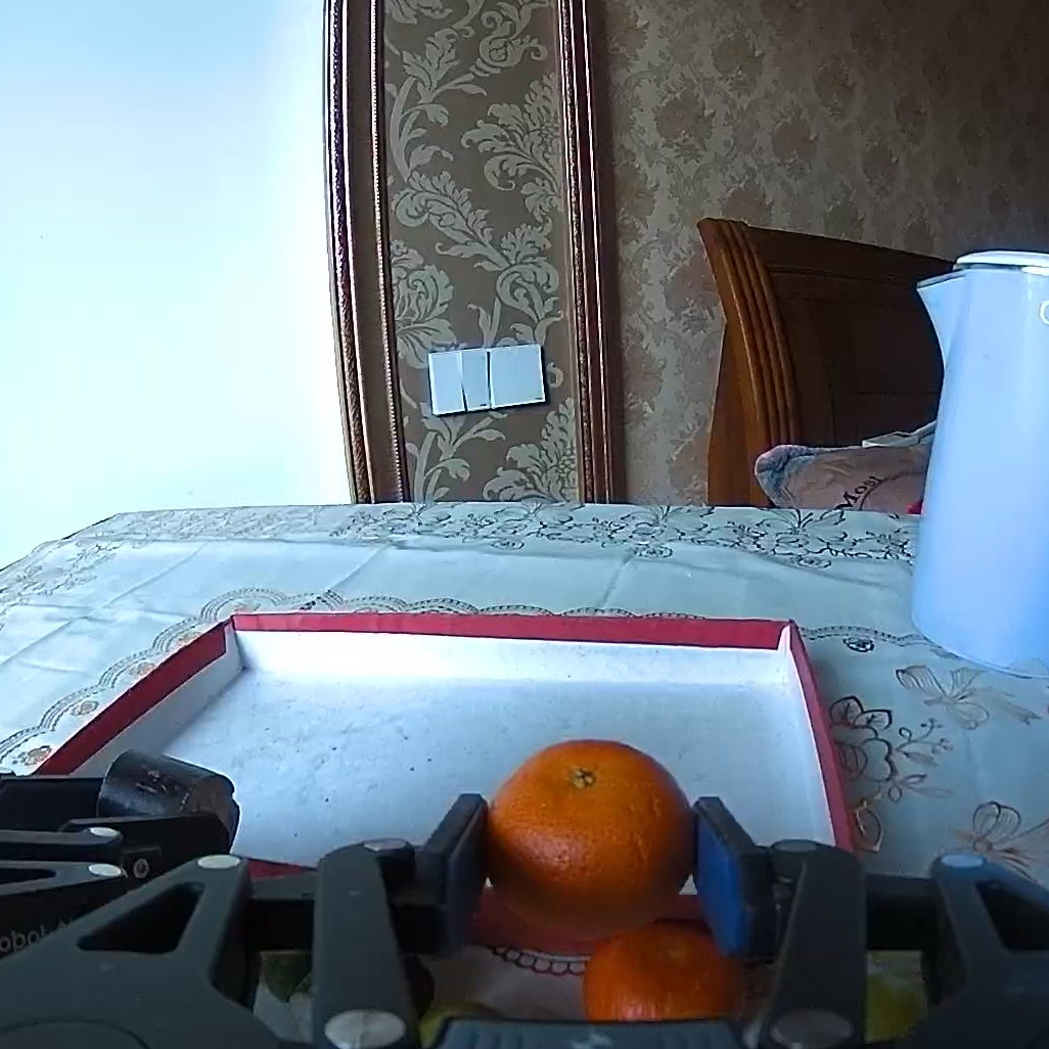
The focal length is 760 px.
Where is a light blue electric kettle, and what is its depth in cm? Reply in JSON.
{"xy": [1040, 543], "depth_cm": 36.1}
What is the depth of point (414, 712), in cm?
37.1
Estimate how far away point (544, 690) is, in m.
0.382
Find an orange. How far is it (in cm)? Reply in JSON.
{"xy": [591, 844], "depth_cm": 12.3}
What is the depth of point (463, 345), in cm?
103.3
